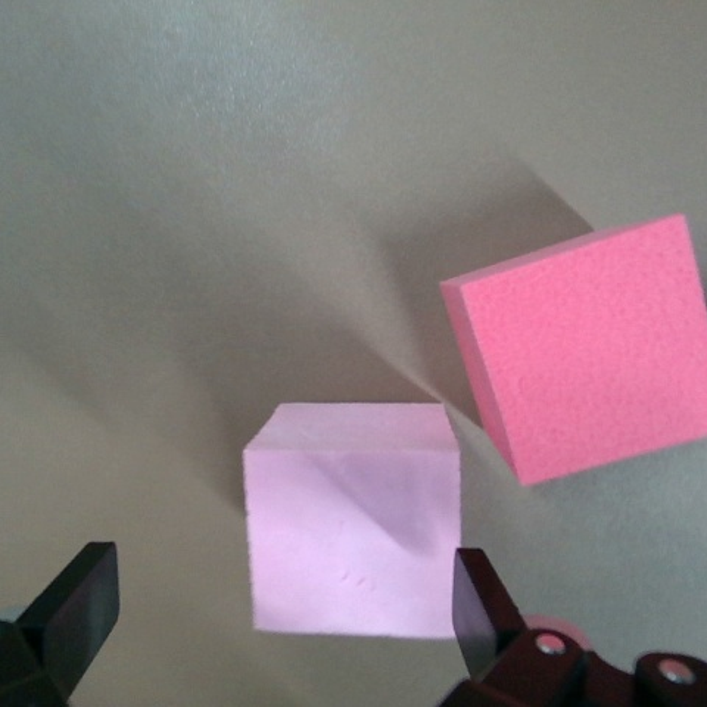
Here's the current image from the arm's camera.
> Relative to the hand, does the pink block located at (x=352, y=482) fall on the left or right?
right
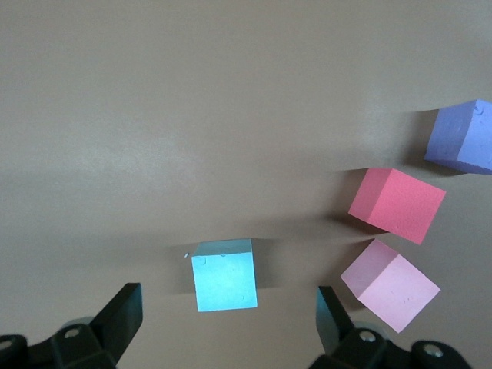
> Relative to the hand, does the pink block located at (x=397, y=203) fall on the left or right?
right
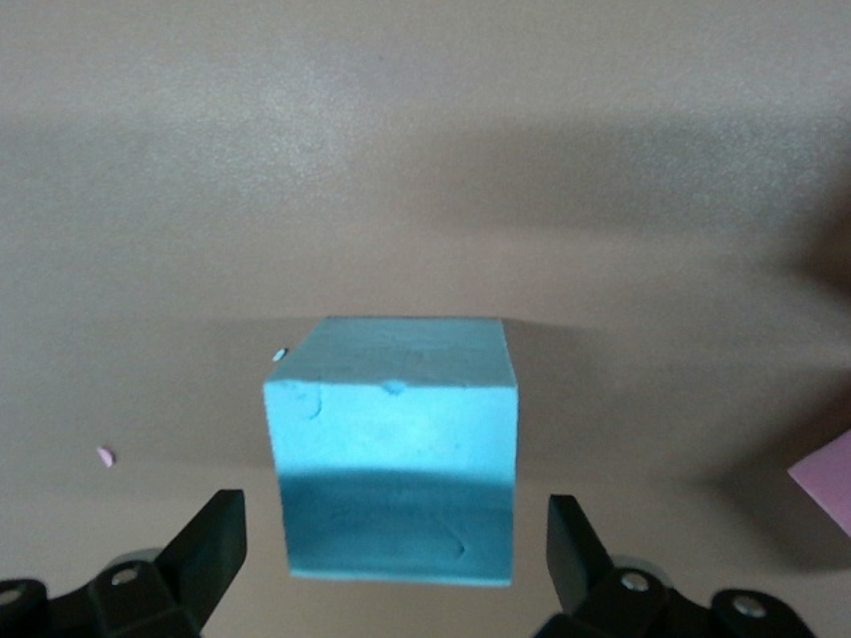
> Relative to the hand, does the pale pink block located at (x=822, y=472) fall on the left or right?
right
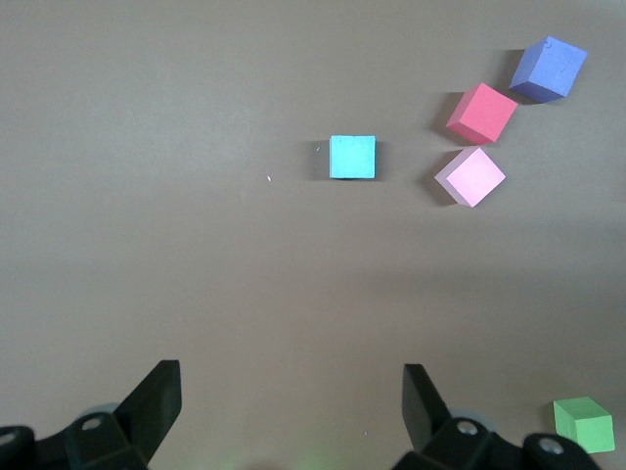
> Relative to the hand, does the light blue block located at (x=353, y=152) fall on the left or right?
right
